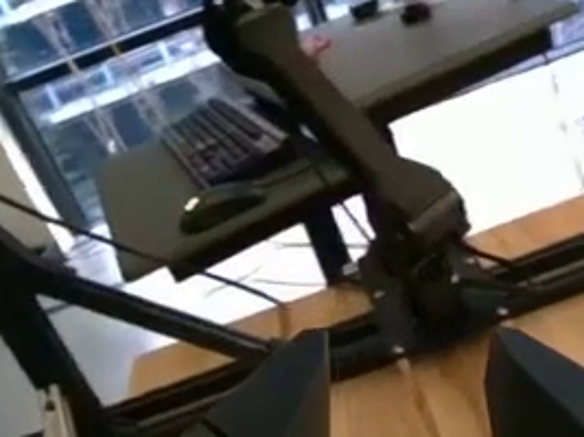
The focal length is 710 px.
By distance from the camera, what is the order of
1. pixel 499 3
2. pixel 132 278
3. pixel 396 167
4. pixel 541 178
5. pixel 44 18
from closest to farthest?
pixel 396 167 < pixel 132 278 < pixel 499 3 < pixel 541 178 < pixel 44 18

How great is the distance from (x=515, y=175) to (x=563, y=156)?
213 mm

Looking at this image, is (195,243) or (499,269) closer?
(499,269)

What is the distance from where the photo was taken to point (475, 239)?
0.834 m

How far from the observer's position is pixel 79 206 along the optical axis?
3853 mm

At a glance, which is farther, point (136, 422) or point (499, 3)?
point (499, 3)

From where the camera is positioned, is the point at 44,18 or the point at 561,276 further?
the point at 44,18

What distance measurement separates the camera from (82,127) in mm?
3736

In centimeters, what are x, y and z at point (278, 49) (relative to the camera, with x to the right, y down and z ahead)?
(-1.1, -16.1, 68.1)

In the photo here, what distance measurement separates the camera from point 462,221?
65.8cm

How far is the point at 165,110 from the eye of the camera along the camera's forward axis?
3720 millimetres

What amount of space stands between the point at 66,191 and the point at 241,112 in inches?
107.36

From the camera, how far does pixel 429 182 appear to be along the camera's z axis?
65.2 cm

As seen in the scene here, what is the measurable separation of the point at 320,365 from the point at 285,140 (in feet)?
3.331

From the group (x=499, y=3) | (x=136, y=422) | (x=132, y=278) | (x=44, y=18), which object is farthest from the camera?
(x=44, y=18)

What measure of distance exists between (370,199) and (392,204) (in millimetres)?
25

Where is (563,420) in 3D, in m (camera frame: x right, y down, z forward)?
(0.029, 0.021, 0.072)

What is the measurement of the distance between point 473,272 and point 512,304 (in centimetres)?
5.4

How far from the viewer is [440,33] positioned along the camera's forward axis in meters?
1.166

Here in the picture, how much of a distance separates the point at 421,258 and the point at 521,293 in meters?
0.118

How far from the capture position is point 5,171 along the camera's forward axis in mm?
3572

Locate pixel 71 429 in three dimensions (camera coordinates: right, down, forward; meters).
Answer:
(-0.202, 0.195, 0.669)

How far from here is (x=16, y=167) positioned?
11.779 ft
